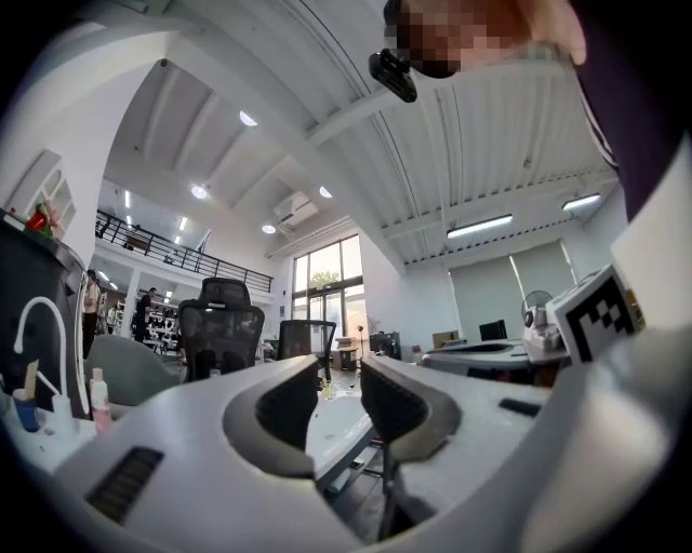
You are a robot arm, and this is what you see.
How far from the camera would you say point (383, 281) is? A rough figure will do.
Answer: ~451 cm
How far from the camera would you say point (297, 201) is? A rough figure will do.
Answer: ~489 cm
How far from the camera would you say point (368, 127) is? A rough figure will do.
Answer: ~120 cm
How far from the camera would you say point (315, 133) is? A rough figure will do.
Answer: ~109 cm
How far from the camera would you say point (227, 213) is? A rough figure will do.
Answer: ~504 cm
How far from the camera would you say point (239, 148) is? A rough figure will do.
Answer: ~345 cm
